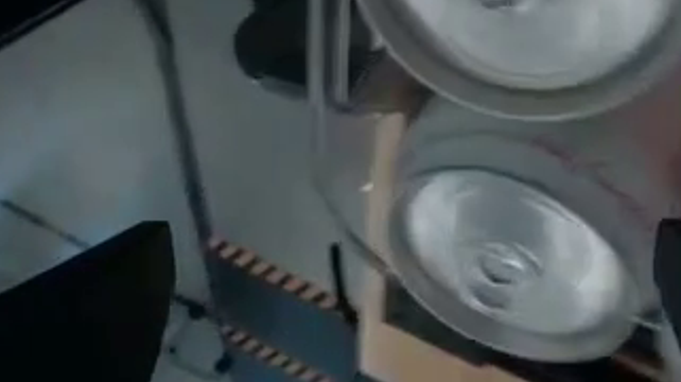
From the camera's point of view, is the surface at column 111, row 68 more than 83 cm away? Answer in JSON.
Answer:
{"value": true}
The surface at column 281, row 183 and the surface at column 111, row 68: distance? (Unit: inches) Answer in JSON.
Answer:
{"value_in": 24.5}
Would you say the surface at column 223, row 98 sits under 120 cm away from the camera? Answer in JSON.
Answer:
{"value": false}
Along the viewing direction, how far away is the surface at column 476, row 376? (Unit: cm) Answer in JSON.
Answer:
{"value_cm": 40.3}
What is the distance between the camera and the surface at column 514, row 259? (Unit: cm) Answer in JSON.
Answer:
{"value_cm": 13.7}
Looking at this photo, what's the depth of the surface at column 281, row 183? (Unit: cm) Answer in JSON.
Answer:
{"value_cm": 192.0}
